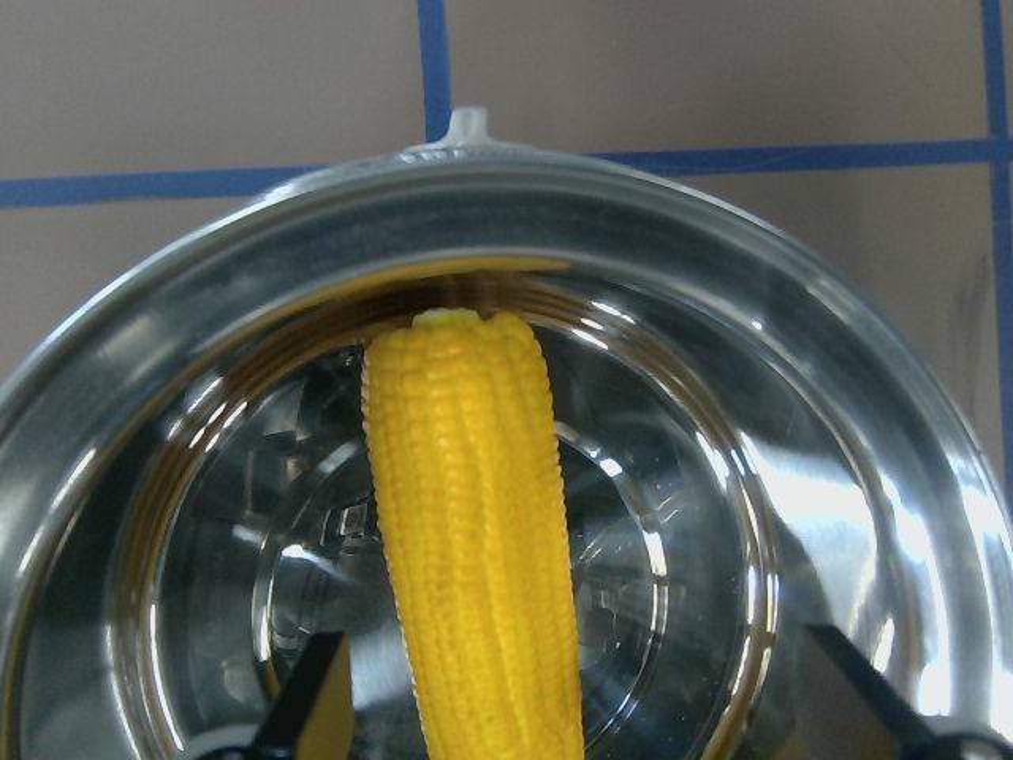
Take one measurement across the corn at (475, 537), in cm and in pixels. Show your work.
True span ≈ 4.8 cm
Edges: (384, 549), (565, 527)
Apparent span = √((565 - 384)² + (549 - 527)²) = 182 px
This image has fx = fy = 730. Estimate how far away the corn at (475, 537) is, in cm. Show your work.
Depth = focal length · true span / apparent span = 730 · 4.8 / 182 = 19.3 cm
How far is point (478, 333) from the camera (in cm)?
18.1
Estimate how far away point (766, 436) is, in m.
0.206
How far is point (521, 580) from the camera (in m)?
0.185
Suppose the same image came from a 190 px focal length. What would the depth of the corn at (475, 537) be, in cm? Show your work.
Depth = focal length · true span / apparent span = 190 · 4.8 / 182 = 5.0 cm
